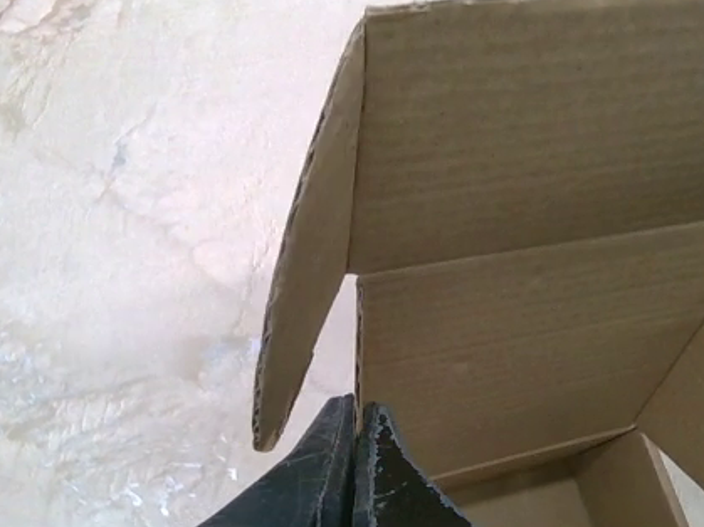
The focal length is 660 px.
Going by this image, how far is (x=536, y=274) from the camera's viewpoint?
0.139 meters

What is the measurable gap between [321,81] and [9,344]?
20.7 cm

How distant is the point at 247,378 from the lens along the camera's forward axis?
291 millimetres

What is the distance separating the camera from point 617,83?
4.03 inches

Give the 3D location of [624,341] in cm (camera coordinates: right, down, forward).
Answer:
(7.2, 2.1, 16.8)

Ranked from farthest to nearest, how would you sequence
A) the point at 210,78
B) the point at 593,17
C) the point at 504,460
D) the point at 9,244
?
1. the point at 210,78
2. the point at 9,244
3. the point at 504,460
4. the point at 593,17

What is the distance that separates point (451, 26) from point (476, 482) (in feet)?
0.675

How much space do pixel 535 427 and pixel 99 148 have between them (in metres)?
0.266

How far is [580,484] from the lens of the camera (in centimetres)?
26.5

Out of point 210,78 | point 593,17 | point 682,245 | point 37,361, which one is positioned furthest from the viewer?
point 210,78

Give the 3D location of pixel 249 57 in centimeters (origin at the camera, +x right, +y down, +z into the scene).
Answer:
(-5.7, -11.5, 38.1)

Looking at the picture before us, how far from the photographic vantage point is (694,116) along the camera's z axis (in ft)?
0.367

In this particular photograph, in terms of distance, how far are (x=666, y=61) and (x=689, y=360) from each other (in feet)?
0.355

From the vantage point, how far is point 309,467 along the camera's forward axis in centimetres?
10.2

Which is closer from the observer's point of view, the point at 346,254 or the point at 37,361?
the point at 346,254

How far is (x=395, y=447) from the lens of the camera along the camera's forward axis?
11.2 cm

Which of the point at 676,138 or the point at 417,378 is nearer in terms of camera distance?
the point at 676,138

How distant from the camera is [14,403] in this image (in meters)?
0.286

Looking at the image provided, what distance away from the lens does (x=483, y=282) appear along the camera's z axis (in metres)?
0.138

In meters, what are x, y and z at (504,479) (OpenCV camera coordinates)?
(0.064, 0.091, 0.265)

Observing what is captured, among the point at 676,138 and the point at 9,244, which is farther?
the point at 9,244

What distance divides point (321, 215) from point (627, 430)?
165 mm

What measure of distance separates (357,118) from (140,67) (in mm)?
315
